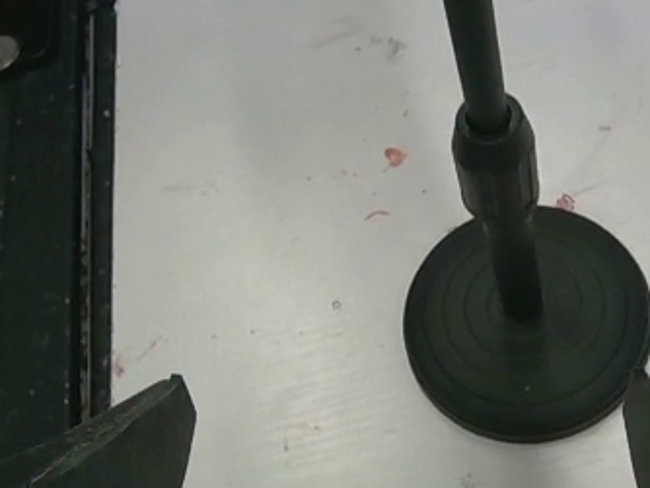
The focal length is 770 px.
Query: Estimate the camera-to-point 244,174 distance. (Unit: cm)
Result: 42.5
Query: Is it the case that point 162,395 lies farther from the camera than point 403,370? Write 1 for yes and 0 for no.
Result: 0
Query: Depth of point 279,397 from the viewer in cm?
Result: 35.6
